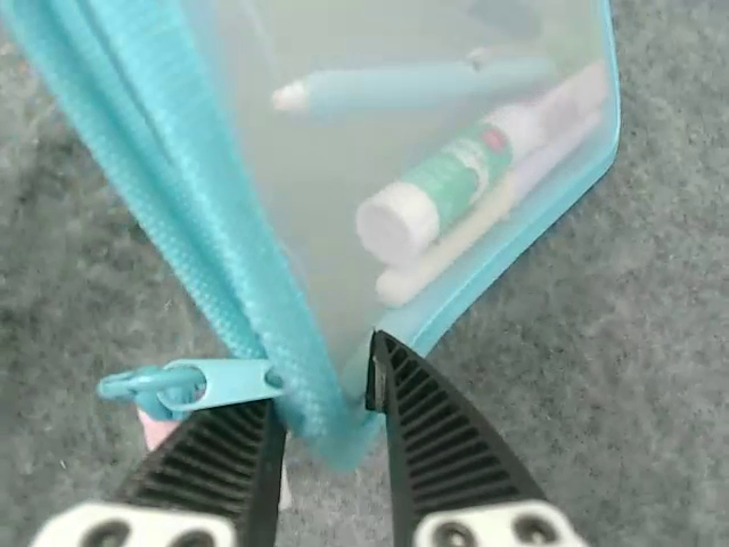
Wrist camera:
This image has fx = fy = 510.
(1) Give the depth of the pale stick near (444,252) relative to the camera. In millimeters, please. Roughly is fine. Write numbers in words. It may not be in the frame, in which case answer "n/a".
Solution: one hundred seventy-nine millimetres
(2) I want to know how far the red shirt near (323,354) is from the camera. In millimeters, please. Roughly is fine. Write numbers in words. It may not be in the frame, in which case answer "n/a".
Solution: n/a
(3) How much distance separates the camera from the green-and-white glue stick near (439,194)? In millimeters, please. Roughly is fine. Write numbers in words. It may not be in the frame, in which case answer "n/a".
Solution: one hundred seventy-three millimetres
